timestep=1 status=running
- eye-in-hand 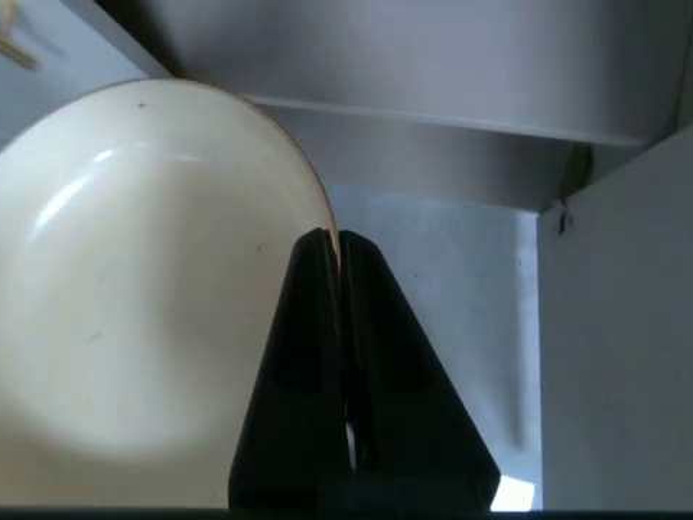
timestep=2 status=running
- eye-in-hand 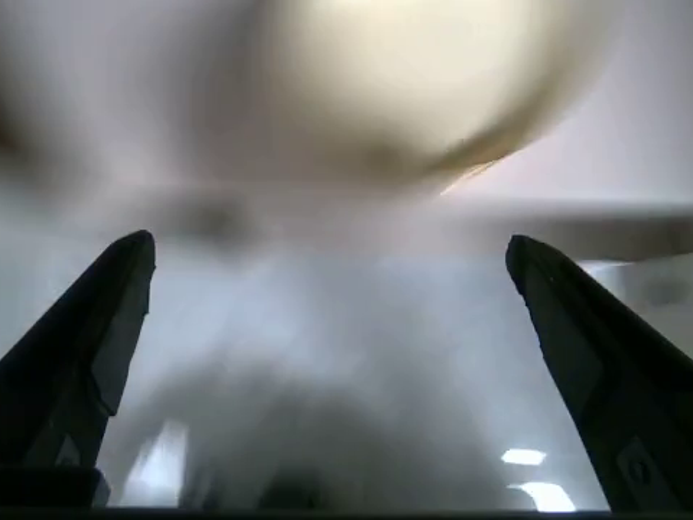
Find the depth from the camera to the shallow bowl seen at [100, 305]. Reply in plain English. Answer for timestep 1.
Around 17.0 cm.
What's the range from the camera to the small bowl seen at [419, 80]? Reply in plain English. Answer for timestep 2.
26.1 cm.
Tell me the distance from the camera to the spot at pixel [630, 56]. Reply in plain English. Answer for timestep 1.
It's 38.0 cm away.
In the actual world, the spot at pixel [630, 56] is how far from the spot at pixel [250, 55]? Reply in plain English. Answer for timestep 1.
Estimated: 30.8 cm.
